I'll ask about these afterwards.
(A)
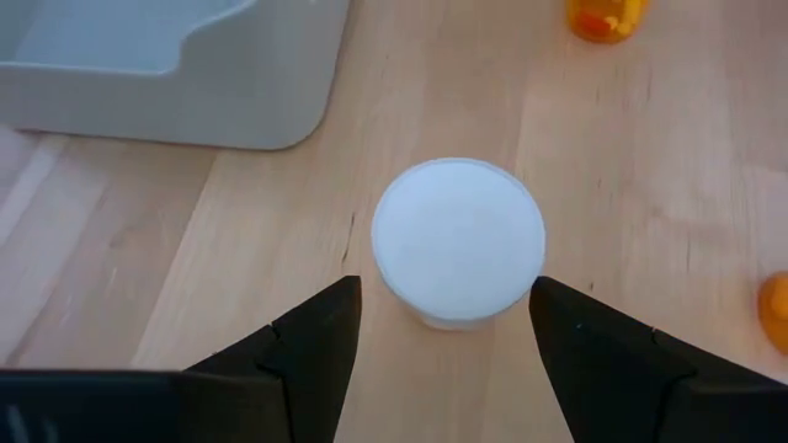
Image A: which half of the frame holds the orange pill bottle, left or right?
right
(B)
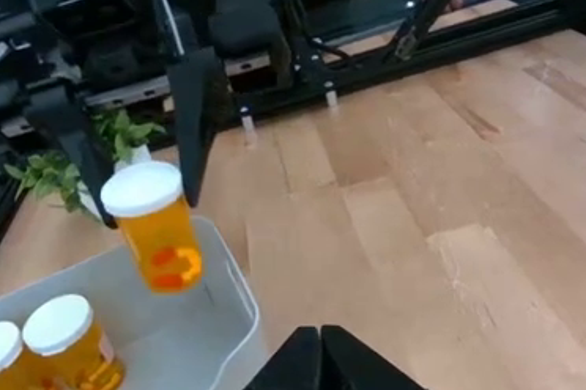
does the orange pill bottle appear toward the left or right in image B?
left
